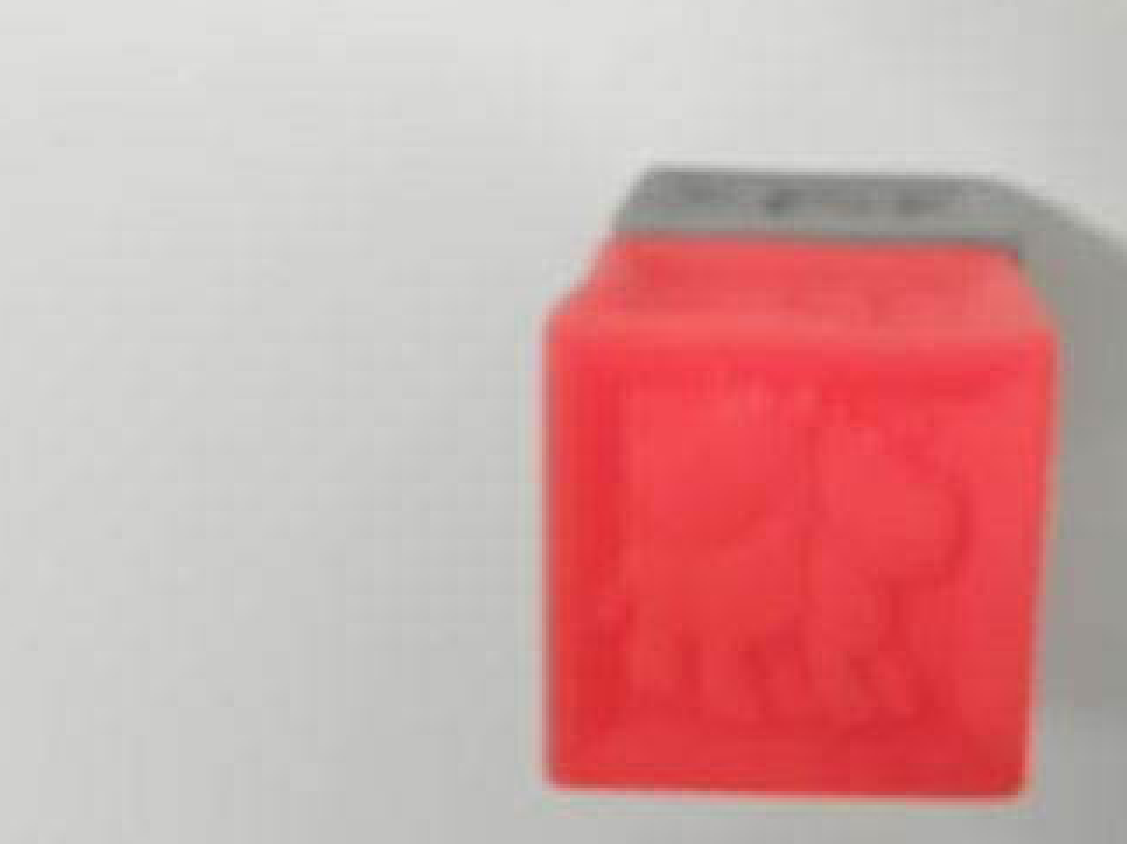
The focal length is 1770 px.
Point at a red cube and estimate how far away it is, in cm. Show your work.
Position in the image: (799, 429)
Endpoints: (546, 506), (1039, 520)
Apparent span = sqrt((1039 - 546)^2 + (520 - 506)^2) = 493 px
True span ≈ 5.2 cm
Depth = focal length * true span / apparent span = 1770 * 5.2 / 493 = 18.7 cm
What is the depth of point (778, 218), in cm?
26.3
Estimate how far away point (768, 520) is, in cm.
18.7
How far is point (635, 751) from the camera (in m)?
0.192
